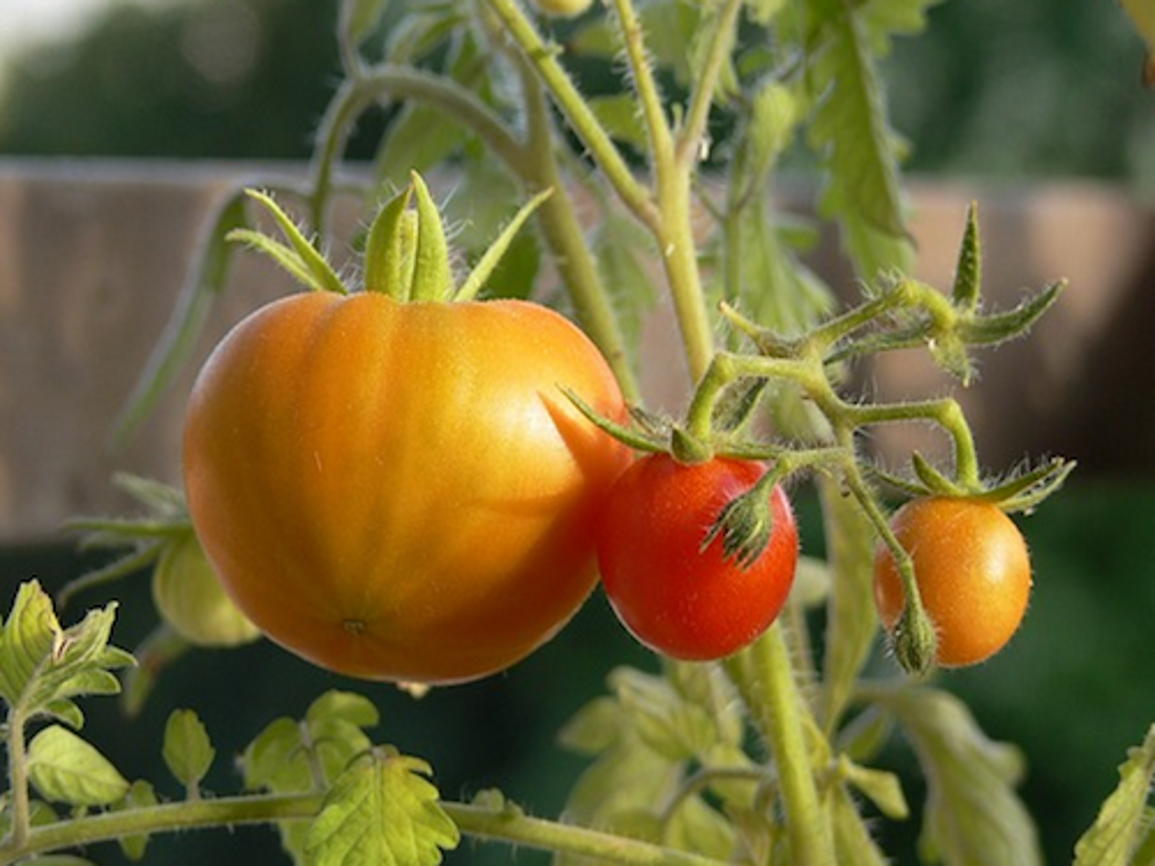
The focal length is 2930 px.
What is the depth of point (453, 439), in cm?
36.6
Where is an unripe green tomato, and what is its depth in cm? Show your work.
Position in the image: (197, 599)
Endpoints: (165, 550), (232, 645)
Apparent span = sqrt((232 - 165)^2 + (645 - 550)^2) = 116 px
Actual span: about 1.8 cm
Depth = focal length * actual span / apparent span = 2930 * 1.8 / 116 = 45.5 cm
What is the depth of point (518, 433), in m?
0.368
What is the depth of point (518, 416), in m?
0.368
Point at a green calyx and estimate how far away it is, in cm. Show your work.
Position in the image: (389, 248)
Endpoints: (227, 236), (504, 250)
Apparent span = sqrt((504 - 227)^2 + (250 - 236)^2) = 277 px
Actual span: about 3.6 cm
Depth = focal length * actual span / apparent span = 2930 * 3.6 / 277 = 38.1 cm
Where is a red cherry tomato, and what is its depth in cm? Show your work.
Position in the image: (684, 569)
Endpoints: (638, 460), (740, 647)
Apparent span = sqrt((740 - 638)^2 + (647 - 460)^2) = 213 px
Actual span: about 2.6 cm
Depth = focal length * actual span / apparent span = 2930 * 2.6 / 213 = 35.8 cm
